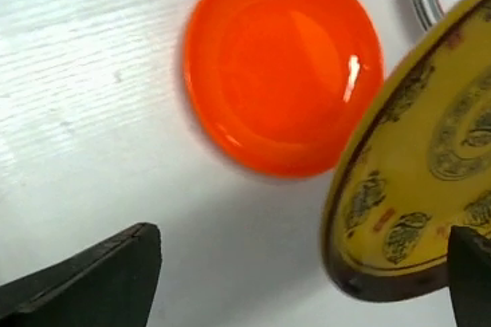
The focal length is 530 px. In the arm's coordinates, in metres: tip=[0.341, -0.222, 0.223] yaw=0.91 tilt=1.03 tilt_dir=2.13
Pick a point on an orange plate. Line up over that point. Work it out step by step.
Orange plate: pixel (283, 71)
Where the gripper would land: (146, 219)
Gap right in the picture ≈ 0.090 m
Gap up in the picture ≈ 0.103 m
Picture right, in the arm's axes = (cos(yaw), sin(yaw)) = (cos(0.91), sin(0.91)) = (0.614, 0.790)
Picture up, in the arm's axes = (-sin(yaw), cos(yaw)) = (-0.790, 0.614)
Move = gap right × picture right + gap up × picture up = 0.090 × (0.614, 0.790) + 0.103 × (-0.790, 0.614) = (-0.026, 0.134) m
New position = tip + move = (0.341, -0.222) + (-0.026, 0.134) = (0.315, -0.088) m
Distance to move = √((-0.026)² + 0.134²) = 0.136 m
Lined up before the move (within 0.02 m)? 0.136 ≥ 0.02, so no
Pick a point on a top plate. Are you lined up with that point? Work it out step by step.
Top plate: pixel (451, 146)
Where the gripper would land: (146, 219)
Gap right in the picture ≈ 0.055 m
Gap up in the picture ≈ 0.029 m
Picture right, in the arm's axes = (cos(yaw), sin(yaw)) = (cos(0.91), sin(0.91)) = (0.614, 0.790)
Picture up, in the arm's axes = (-sin(yaw), cos(yaw)) = (-0.790, 0.614)
Move = gap right × picture right + gap up × picture up = 0.055 × (0.614, 0.790) + 0.029 × (-0.790, 0.614) = (0.011, 0.061) m
New position = tip + move = (0.341, -0.222) + (0.011, 0.061) = (0.352, -0.161) m
Distance to move = √(0.011² + 0.061²) = 0.062 m
Lined up (within 0.02 m)? 0.062 ≥ 0.02, so no
